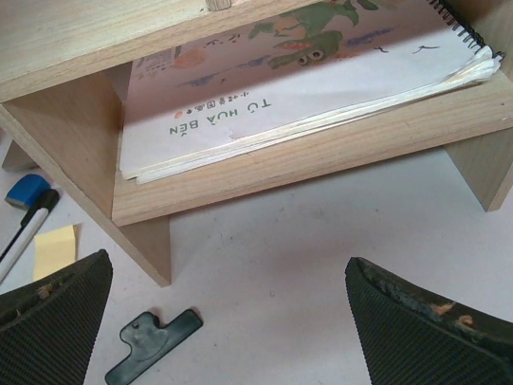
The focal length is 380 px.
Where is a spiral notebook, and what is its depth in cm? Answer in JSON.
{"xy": [316, 67], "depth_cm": 29.9}
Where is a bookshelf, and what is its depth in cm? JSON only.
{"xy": [50, 39], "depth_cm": 20.0}
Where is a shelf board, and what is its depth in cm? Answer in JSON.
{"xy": [485, 108], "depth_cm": 26.0}
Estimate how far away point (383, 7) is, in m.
0.32
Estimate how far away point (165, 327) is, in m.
0.36
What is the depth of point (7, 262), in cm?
45.0
